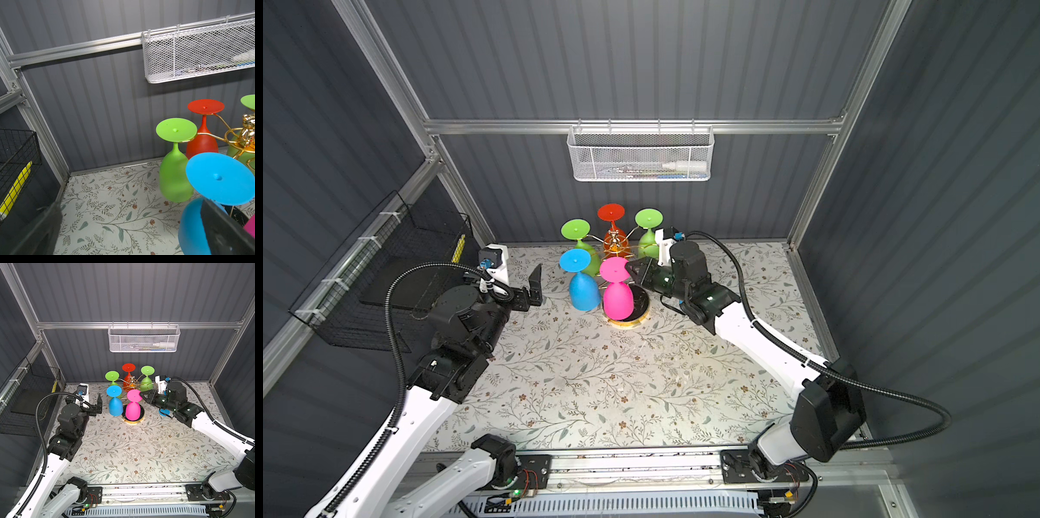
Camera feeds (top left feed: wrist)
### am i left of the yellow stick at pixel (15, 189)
no

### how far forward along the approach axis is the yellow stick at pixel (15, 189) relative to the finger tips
12.4 cm

